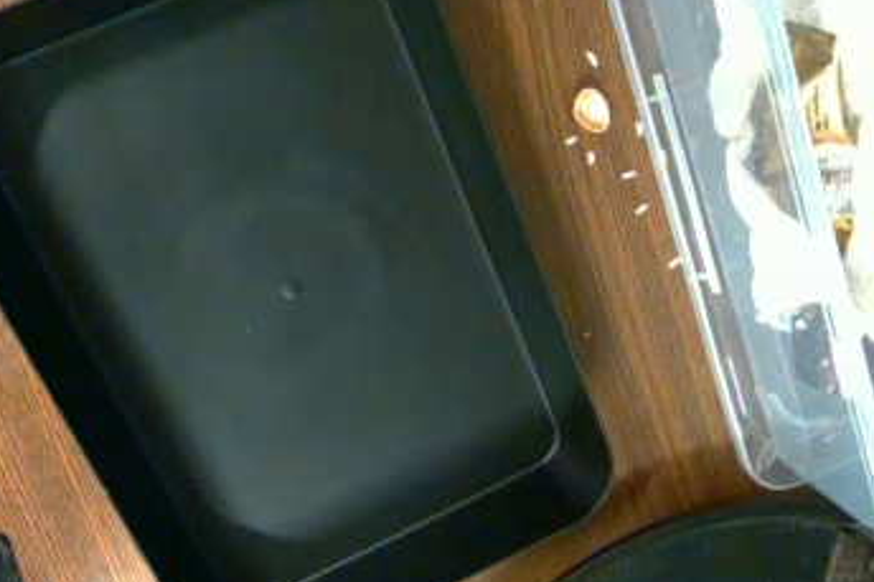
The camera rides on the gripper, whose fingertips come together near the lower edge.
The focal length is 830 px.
1. Along the tool's pointing axis, how far past the tip is the shallow black tray located at column 194, row 130?
Still 251 millimeters.
2. which way to nudge the arm for the shallow black tray located at column 194, row 130, left or right
Easy: left.
